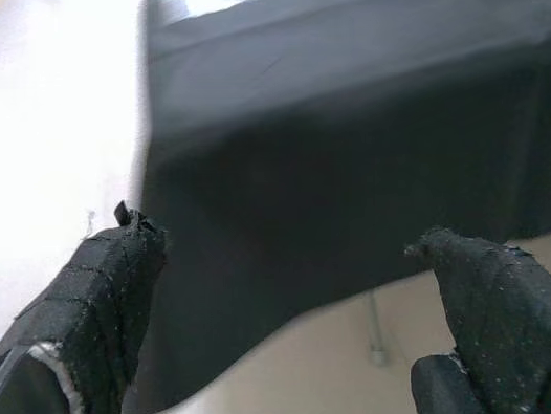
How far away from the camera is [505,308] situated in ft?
0.242

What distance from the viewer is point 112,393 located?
74 millimetres

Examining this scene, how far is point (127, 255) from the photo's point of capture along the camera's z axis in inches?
3.21

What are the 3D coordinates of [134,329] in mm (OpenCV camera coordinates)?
(-27, 23, 82)

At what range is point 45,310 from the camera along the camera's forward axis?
0.212ft

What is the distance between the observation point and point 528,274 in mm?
74

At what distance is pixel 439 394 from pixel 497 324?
2.2 cm

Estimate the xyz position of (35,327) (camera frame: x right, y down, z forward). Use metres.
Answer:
(-0.035, 0.018, 0.062)

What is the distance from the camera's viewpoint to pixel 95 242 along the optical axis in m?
0.083

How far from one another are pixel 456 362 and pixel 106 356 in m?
0.069

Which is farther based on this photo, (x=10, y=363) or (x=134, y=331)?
(x=134, y=331)

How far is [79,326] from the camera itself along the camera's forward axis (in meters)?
0.063

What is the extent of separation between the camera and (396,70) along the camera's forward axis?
0.253 metres

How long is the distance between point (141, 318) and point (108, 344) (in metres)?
0.013

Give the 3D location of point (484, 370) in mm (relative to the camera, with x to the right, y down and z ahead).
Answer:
(39, 30, 80)

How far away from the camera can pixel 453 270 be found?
9.5cm

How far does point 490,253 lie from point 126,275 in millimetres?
69
